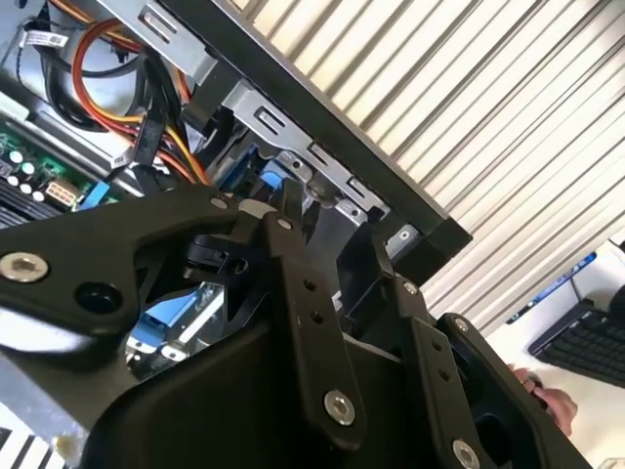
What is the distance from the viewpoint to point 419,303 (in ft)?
0.38

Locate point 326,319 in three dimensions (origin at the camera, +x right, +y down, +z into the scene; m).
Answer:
(0.003, 0.018, 0.081)

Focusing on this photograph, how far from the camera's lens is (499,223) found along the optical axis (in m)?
0.39

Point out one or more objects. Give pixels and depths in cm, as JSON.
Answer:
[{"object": "keyboard", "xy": [586, 342], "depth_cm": 62.7}]

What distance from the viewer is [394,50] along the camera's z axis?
0.988 ft

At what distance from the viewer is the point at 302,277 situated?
3.54 inches

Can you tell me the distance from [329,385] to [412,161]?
30.9cm

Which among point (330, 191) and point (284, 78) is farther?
point (330, 191)

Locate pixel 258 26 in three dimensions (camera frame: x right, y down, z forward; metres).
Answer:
(-0.039, -0.151, 0.279)

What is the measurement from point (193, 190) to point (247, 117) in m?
0.05

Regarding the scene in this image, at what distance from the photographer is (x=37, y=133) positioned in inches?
11.30

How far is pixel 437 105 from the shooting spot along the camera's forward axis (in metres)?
0.33

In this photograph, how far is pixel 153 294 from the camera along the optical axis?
0.340 feet

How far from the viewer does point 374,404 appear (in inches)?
3.00

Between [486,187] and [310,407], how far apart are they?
1.184ft

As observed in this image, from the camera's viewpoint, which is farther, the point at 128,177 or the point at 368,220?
the point at 128,177

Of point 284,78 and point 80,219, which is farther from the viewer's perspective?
point 284,78

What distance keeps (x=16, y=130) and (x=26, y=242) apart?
0.934 feet
